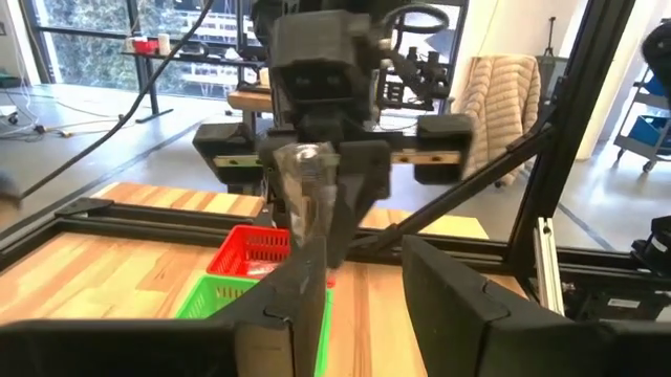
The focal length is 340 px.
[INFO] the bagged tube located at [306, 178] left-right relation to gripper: left
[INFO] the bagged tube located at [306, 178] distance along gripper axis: 3.1 inches
